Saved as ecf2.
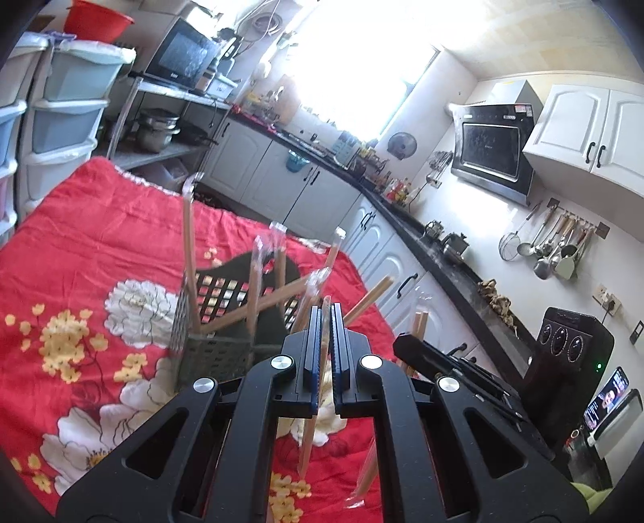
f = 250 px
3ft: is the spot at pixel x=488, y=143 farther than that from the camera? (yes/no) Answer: Yes
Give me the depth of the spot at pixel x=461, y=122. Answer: The camera is 4.8ft from the spot at pixel x=461, y=122.
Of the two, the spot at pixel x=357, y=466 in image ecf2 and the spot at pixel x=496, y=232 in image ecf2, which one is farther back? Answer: The spot at pixel x=496, y=232 in image ecf2, I'd say.
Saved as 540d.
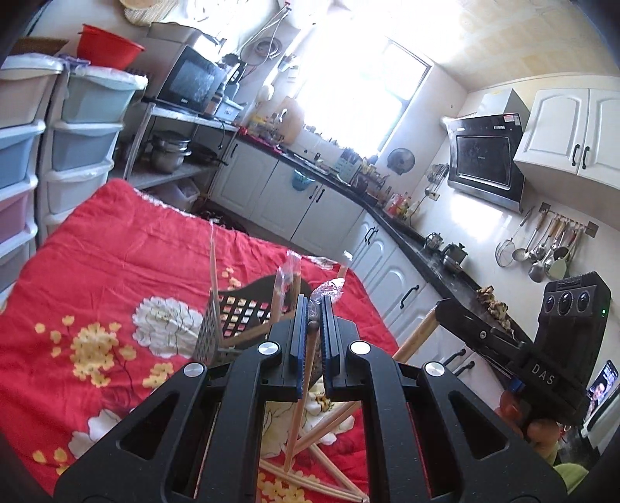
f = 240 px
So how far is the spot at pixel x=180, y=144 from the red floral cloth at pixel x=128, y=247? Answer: Close to 3.1ft.
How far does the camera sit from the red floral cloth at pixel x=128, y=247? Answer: Depth: 1.1ft.
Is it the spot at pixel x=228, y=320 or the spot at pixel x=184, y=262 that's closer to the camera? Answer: Should be the spot at pixel x=228, y=320.
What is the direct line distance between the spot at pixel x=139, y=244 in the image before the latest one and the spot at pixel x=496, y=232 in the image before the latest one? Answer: Estimated: 5.3ft.
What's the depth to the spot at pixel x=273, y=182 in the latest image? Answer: I'd say 6.1ft.
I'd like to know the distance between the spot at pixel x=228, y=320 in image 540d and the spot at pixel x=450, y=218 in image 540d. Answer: I get 6.2ft.
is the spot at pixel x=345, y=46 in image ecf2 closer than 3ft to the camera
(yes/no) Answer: No
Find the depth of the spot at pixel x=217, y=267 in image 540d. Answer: Close to 1.5ft.
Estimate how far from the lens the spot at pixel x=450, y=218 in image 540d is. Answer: Close to 5.4ft.
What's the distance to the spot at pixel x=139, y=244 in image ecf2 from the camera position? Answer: I'd say 1.1ft.
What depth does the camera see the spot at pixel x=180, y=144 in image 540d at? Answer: Around 3.4ft.
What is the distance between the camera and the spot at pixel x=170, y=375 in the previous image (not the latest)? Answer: It's roughly 0.7ft from the lens.
